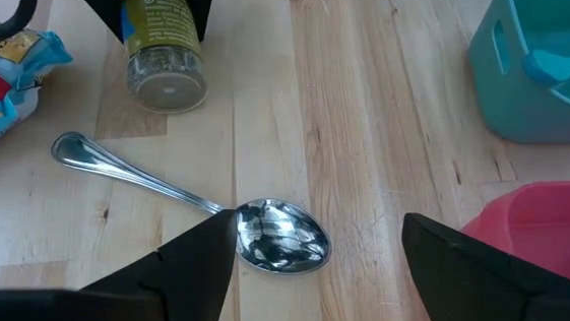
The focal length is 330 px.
[request] What's the camera depth reading for the spot at pixel (182,212) in mm? Roughly is fine.
[reply] Depth: 194 mm.
[request] The spot at pixel (182,212) is how far from the silver spoon at (278,237) in mm? Roughly is fine.
[reply] I'd say 61 mm.
[request] 400 mm: is the silver spoon at (278,237) farther than that from the camera? True or false?
[reply] false
[request] How far apart are the spot at pixel (356,225) and the spot at pixel (55,81) in real space, point to point in mm? Roughly is fine.
[reply] Just about 220 mm.
[request] depth from camera for the spot at pixel (3,89)
Answer in mm. Roughly is fine.
[reply] Roughly 182 mm.
[request] Which one is more distant from the lens: the spot at pixel (356,225) or the spot at pixel (55,81)?
[reply] The spot at pixel (55,81), I'd say.
[request] What depth would a depth sensor at the camera report for the spot at pixel (392,204) in mm? Roughly is fine.
[reply] Somewhere near 196 mm.
